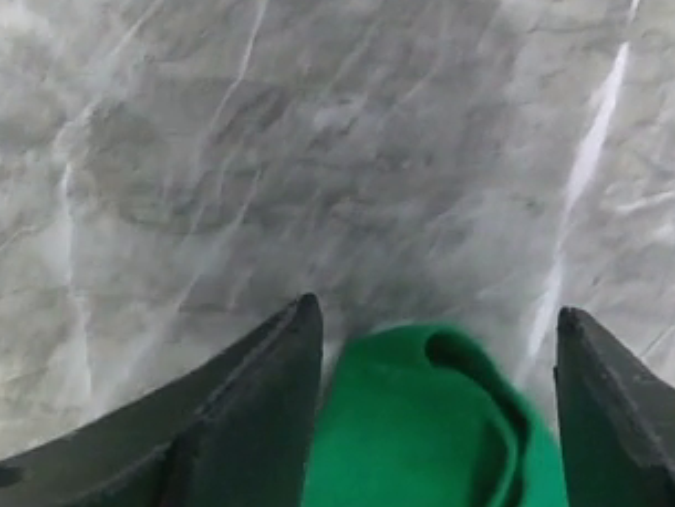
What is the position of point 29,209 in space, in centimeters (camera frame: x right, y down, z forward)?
(-4.6, -0.7, 13.9)

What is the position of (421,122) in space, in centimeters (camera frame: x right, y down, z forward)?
(1.5, -2.3, 14.9)

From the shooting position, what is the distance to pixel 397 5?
13.9 centimetres

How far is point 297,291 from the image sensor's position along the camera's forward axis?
0.516ft

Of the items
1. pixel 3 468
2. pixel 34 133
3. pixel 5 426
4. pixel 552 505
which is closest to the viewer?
pixel 3 468

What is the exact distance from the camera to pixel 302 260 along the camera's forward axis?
0.15 m

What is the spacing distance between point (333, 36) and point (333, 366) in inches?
2.45

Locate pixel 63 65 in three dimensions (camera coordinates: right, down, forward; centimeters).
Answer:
(-3.9, -2.7, 13.0)

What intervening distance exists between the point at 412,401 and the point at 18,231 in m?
0.08

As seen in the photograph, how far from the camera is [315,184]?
14.9cm

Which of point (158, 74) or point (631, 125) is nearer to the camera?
point (158, 74)

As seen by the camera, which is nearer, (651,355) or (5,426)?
(5,426)

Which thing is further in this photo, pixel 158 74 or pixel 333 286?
pixel 333 286

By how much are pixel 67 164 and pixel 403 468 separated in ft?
0.28

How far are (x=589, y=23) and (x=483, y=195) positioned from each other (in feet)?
0.12

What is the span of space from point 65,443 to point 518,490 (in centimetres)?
11.5

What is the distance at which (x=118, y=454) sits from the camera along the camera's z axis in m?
0.09

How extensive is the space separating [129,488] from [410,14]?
9.1 centimetres

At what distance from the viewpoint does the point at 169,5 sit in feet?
0.43

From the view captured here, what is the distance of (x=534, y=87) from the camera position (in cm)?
15.1

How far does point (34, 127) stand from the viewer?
0.13 metres

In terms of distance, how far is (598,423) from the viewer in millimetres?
99

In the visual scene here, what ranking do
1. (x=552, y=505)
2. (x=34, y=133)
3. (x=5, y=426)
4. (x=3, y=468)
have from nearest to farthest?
1. (x=3, y=468)
2. (x=34, y=133)
3. (x=5, y=426)
4. (x=552, y=505)
